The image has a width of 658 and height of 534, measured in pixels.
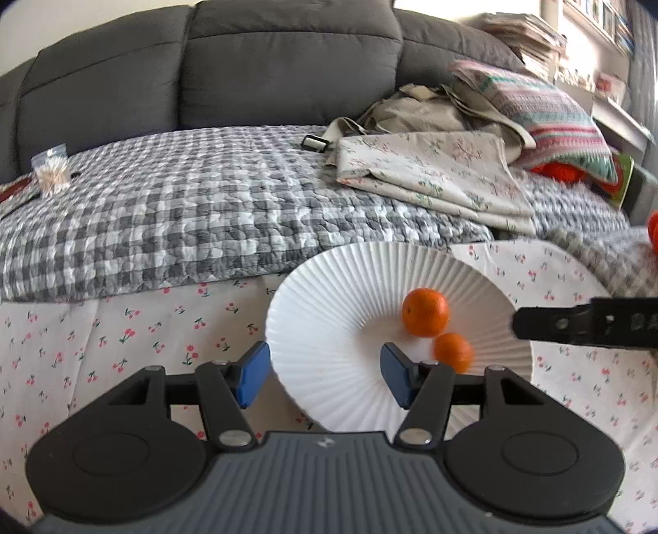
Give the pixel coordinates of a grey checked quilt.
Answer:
[165, 214]

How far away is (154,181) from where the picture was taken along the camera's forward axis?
0.352 m

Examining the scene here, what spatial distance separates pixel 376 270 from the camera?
296mm

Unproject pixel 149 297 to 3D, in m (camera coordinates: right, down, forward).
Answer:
(-0.183, 0.022, 0.282)

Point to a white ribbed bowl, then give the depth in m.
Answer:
(329, 312), 0.262 m

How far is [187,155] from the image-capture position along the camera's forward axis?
472 millimetres

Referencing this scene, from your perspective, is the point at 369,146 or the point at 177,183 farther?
the point at 369,146

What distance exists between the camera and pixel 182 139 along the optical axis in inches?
22.90

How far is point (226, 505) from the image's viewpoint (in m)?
0.040

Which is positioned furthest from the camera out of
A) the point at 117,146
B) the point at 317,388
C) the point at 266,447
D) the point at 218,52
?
the point at 218,52

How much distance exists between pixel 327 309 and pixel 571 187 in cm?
67.1

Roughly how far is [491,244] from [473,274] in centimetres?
10.4

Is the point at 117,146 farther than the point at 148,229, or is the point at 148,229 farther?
the point at 117,146

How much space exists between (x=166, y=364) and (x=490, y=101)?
74.0 centimetres

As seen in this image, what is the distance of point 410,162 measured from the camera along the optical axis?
458 millimetres

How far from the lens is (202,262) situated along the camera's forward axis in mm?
297

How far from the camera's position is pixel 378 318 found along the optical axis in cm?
27.6

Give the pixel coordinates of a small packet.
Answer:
[52, 169]

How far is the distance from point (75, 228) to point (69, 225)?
0.048 feet

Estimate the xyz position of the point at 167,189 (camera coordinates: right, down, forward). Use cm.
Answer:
(-19.5, -10.7, 33.4)

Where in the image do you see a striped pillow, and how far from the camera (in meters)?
[547,111], 0.458 meters
